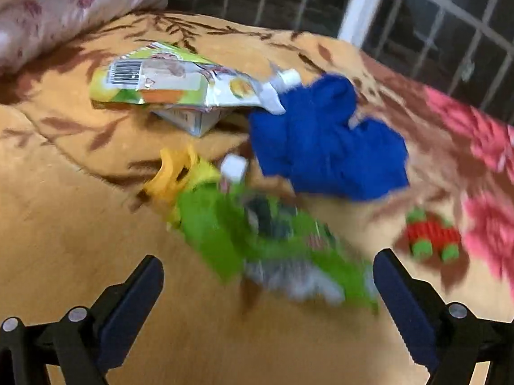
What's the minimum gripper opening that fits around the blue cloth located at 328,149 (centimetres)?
11.4 centimetres
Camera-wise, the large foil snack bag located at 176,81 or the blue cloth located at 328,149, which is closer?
The large foil snack bag
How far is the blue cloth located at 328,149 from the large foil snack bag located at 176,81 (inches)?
4.9 inches
